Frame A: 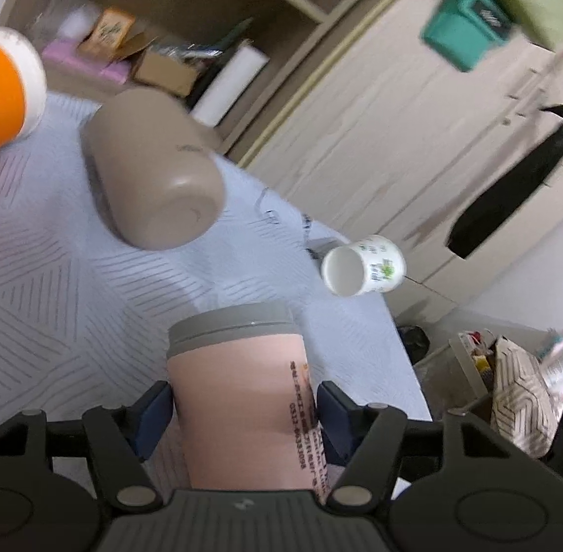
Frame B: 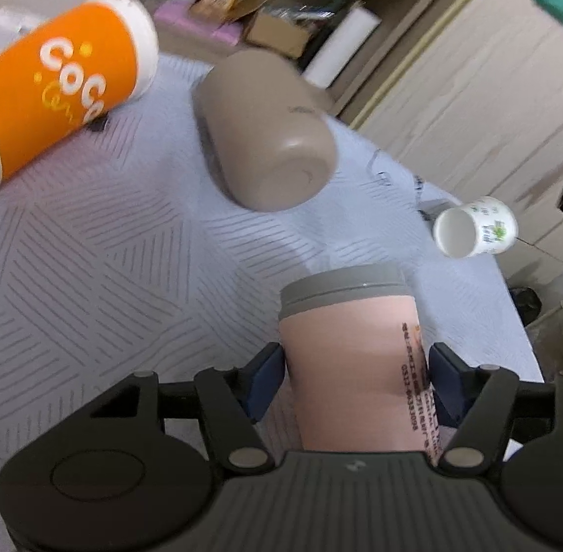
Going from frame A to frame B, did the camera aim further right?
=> No.
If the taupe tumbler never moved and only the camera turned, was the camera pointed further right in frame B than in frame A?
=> No.
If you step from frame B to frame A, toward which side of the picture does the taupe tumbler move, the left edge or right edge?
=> Left edge.
